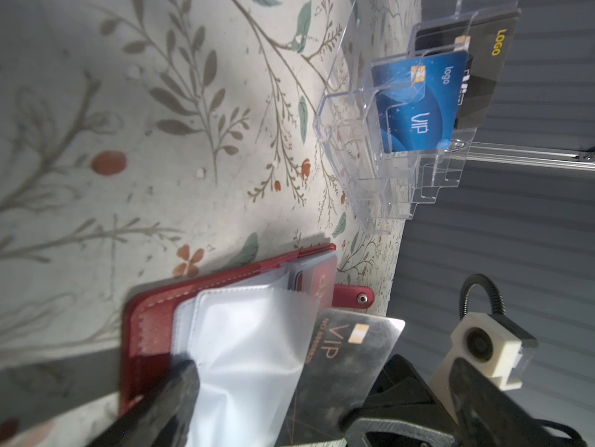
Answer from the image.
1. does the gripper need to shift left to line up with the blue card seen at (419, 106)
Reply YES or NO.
NO.
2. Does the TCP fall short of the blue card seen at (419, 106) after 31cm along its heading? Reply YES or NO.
NO.
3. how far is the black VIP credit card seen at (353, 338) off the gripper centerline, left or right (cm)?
1.4cm right.
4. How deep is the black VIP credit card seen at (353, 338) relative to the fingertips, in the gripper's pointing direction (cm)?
2.0cm.
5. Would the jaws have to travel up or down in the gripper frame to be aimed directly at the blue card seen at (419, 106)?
Up.
